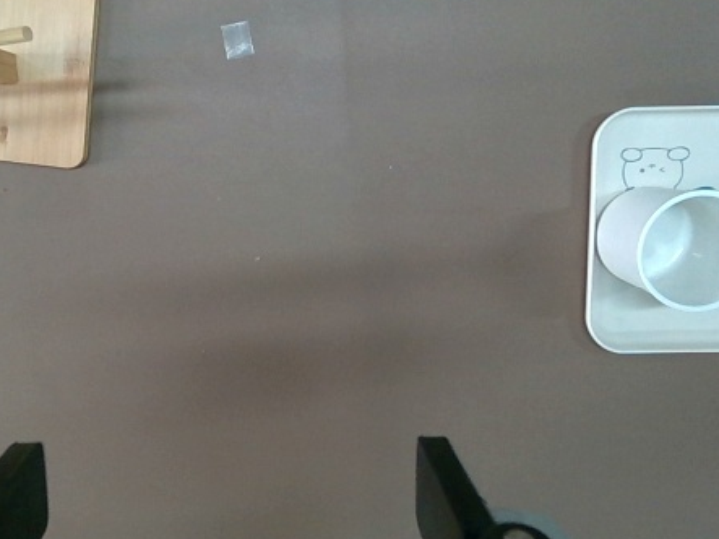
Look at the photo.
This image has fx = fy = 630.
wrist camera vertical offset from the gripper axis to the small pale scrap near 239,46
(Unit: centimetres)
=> Shift 17.7cm up to line up.
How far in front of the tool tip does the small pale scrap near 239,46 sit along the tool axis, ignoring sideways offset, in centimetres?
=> The small pale scrap near 239,46 is 40.5cm ahead.
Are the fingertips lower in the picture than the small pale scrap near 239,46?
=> Yes.
